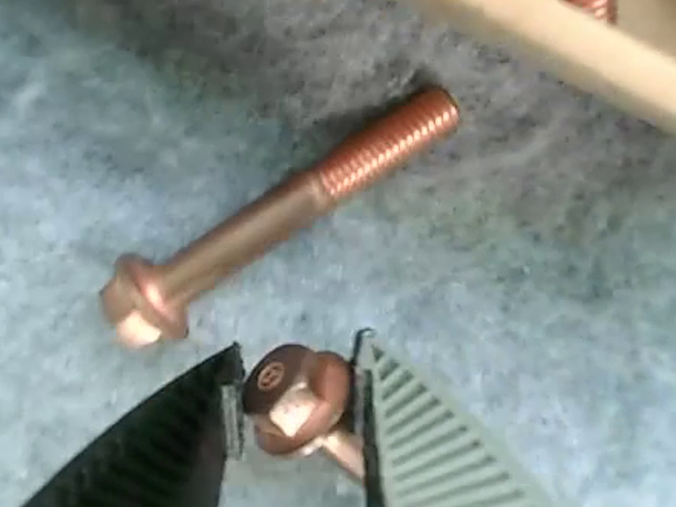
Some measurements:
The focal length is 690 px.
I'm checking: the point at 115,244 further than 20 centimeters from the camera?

no

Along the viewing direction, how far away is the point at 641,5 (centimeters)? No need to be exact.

13 centimeters

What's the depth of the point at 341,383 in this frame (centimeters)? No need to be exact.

12 centimeters

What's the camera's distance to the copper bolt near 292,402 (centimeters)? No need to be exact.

11 centimeters

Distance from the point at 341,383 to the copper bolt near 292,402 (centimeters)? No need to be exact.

1 centimeter

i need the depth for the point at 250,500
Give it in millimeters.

158 millimeters

